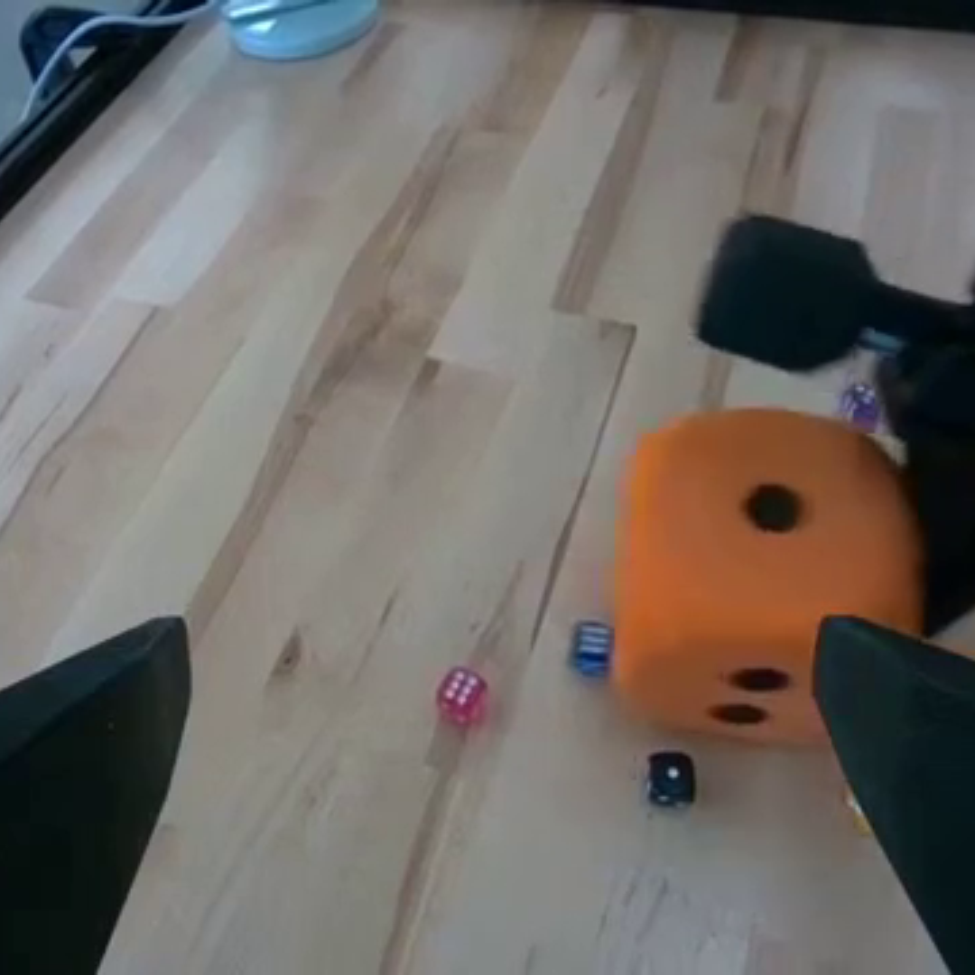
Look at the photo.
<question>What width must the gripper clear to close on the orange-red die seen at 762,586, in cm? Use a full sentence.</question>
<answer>The real width of the orange-red die seen at 762,586 is roughly 8.0 centimetres.</answer>
